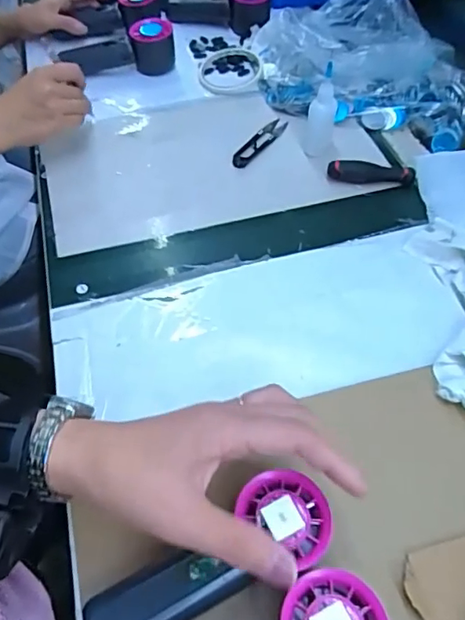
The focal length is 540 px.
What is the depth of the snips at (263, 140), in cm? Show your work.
Edges: (233, 166), (286, 121)
True size ≈ 8.2 cm
Apparent size = √((286 − 233)² + (166 − 121)²) = 70 px
Depth = focal length × true size ÷ apparent size = 540 × 8.2 ÷ 70 = 63.3 cm
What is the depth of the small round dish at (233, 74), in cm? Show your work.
Edges: (198, 72), (261, 71)
True size ≈ 8.6 cm
Apparent size = √((261 − 198)² + (72 − 71)²) = 63 px
Depth = focal length × true size ÷ apparent size = 540 × 8.6 ÷ 63 = 73.7 cm
